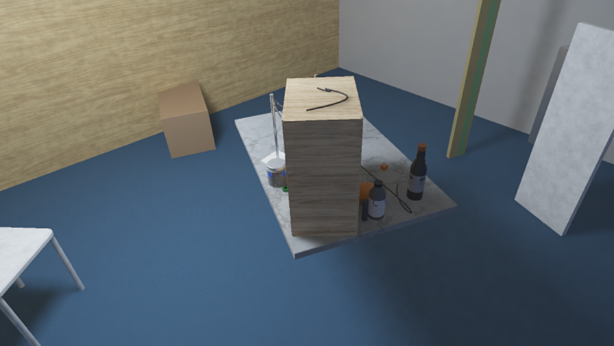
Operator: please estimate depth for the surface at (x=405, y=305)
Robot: about 2.06m
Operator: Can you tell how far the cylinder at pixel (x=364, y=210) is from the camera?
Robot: about 1.35m
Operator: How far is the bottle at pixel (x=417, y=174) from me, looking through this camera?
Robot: about 1.39m
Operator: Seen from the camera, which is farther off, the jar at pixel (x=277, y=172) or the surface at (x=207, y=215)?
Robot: the surface at (x=207, y=215)
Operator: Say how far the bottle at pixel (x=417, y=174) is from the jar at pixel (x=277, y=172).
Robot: about 0.53m
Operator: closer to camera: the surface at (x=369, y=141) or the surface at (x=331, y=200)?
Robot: the surface at (x=331, y=200)
